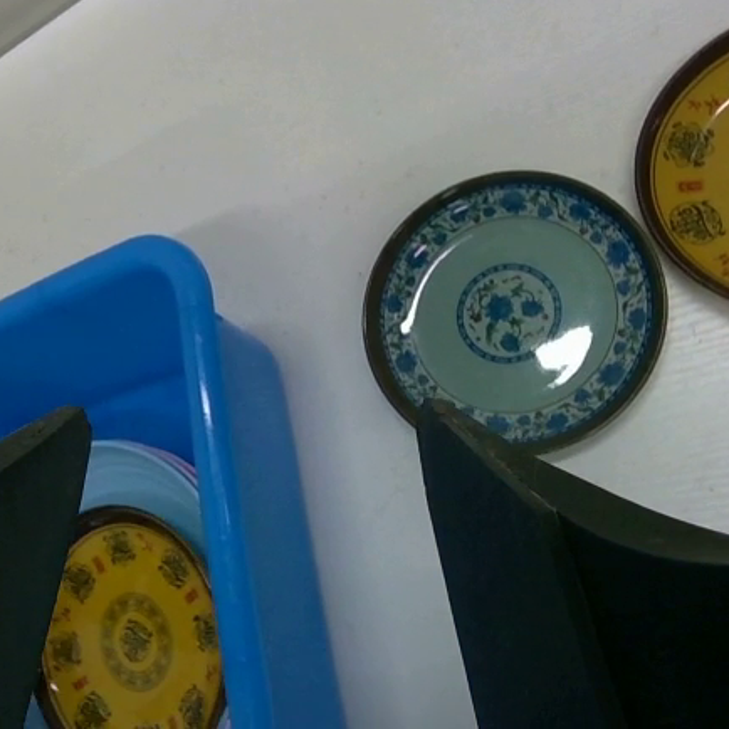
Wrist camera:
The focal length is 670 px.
Which vertical edge of the frame is not the closest one to the yellow-gold patterned plate seen at 721,162, left or right? Answer: left
Which border of the image, left or right, is farther from the yellow-gold patterned plate seen at 721,162? Answer: left
